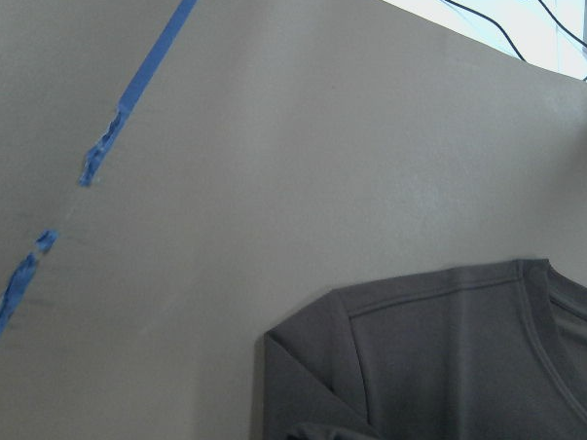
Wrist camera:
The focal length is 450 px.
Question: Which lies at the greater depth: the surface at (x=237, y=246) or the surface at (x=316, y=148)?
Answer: The surface at (x=316, y=148)

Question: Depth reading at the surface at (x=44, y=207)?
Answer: 9.6 inches

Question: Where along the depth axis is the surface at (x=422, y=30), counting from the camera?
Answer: 15.3 inches

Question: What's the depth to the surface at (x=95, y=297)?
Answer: 9.1 inches

